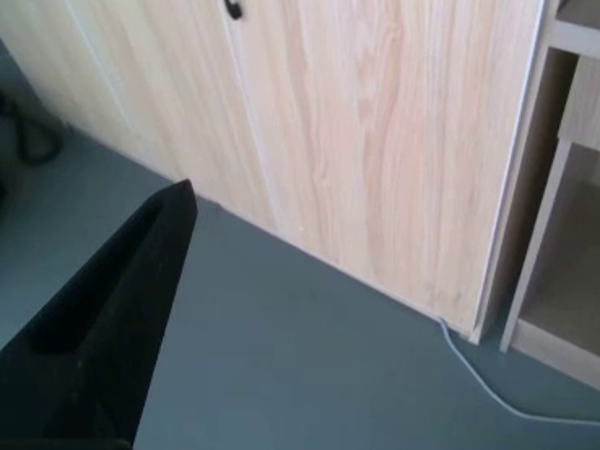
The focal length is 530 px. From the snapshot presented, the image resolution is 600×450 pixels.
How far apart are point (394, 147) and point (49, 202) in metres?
0.989

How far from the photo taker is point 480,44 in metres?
0.544

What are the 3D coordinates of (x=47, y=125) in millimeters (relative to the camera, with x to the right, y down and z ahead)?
(-682, -270, 1514)

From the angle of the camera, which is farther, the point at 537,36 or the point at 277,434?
the point at 277,434

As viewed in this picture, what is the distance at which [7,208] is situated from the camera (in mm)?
1383

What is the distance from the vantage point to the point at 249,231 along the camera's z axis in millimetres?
1251

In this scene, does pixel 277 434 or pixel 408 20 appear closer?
pixel 408 20

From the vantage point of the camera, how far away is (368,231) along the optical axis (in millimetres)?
916

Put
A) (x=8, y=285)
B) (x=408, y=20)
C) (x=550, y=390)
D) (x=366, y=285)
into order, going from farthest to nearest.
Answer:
1. (x=8, y=285)
2. (x=366, y=285)
3. (x=550, y=390)
4. (x=408, y=20)

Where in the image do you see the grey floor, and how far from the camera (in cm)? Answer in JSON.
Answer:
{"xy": [317, 371], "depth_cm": 103.0}

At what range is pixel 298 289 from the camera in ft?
3.743

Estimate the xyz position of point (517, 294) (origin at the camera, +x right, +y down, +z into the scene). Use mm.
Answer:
(362, 117, 849)

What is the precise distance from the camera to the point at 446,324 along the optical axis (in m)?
1.041

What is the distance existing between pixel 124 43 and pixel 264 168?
1.064 ft

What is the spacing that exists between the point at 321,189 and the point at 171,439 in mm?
531

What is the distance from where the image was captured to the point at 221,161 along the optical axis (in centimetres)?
104.5

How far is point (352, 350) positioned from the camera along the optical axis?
1.044 m

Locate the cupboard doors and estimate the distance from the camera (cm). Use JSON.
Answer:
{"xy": [368, 62], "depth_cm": 65.1}

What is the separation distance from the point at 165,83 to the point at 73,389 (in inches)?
37.41
